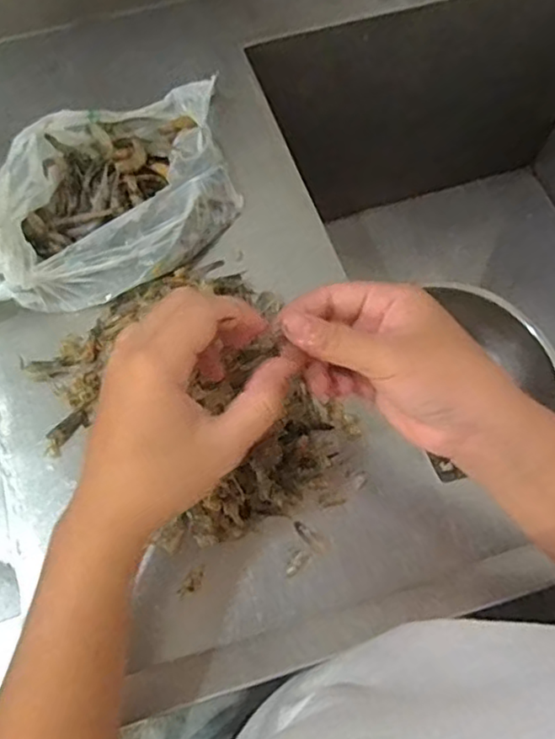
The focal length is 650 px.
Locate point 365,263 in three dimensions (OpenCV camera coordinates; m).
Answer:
(0.107, -0.135, 0.821)

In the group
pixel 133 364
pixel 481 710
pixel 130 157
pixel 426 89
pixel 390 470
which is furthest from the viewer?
pixel 426 89

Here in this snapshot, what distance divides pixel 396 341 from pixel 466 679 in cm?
13.8

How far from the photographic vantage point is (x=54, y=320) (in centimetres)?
44.2

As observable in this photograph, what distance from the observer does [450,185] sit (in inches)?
34.83

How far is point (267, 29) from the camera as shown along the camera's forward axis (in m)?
0.562

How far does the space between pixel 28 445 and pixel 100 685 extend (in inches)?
6.97

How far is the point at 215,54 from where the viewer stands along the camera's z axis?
21.43 inches

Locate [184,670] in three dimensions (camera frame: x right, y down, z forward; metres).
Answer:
(-0.052, 0.166, 0.357)

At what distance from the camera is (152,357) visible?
0.270 meters

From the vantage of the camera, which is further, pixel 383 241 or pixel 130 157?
pixel 383 241

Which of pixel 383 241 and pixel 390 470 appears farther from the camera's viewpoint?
pixel 383 241

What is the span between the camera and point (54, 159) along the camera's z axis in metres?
0.473

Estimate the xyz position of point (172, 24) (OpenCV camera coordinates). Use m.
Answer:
(-0.093, -0.303, 0.553)

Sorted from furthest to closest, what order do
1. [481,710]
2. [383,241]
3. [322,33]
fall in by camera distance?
[383,241], [322,33], [481,710]

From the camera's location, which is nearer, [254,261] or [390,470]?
[390,470]

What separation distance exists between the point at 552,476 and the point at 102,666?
217 mm

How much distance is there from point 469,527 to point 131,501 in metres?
0.221

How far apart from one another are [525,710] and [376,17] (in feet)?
1.849

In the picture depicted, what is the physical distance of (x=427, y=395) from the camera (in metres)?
0.299

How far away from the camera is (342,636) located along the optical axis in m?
0.366

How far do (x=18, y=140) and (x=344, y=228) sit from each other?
478 millimetres

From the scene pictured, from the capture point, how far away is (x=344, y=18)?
1.906 feet
